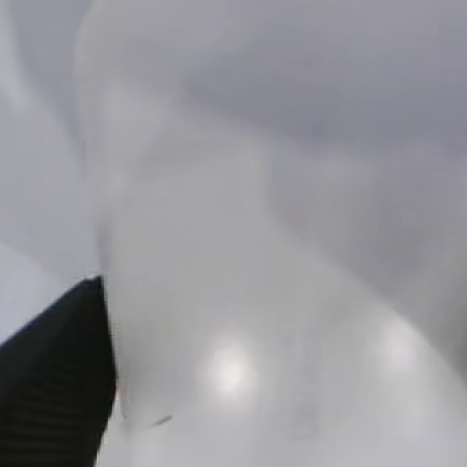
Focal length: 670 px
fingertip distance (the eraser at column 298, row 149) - 4 centimeters
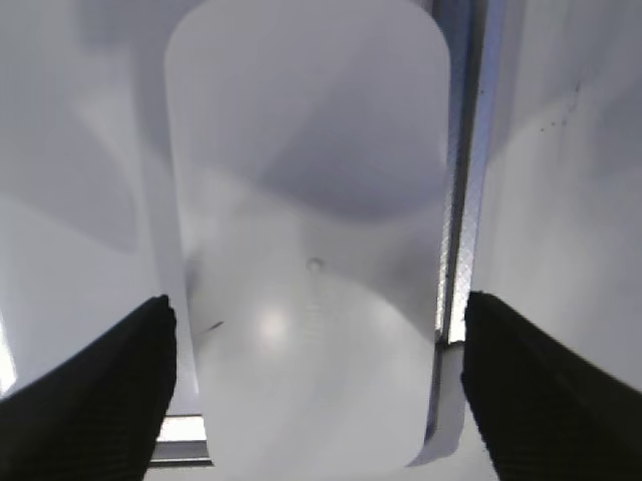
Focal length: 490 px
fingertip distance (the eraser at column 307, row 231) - 2 centimeters
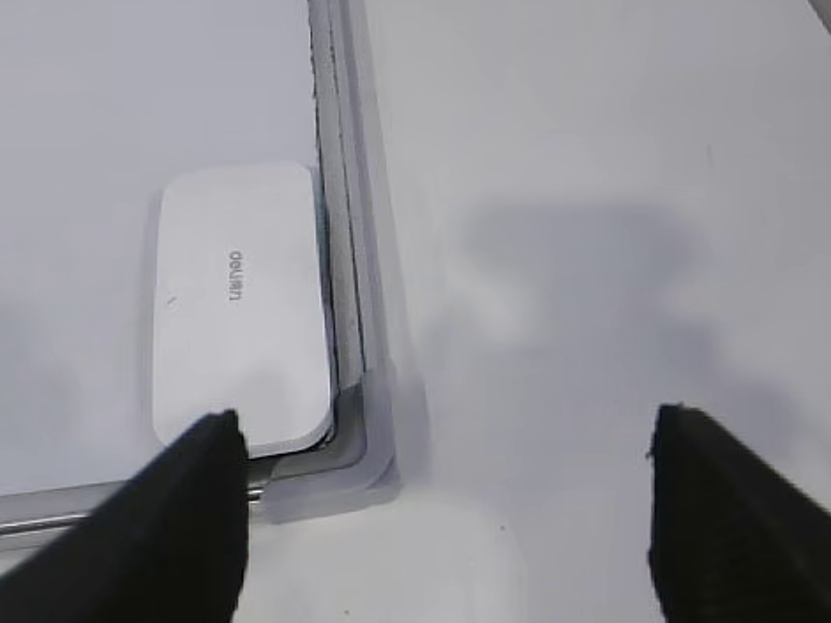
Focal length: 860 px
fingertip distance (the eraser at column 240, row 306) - 21 centimeters
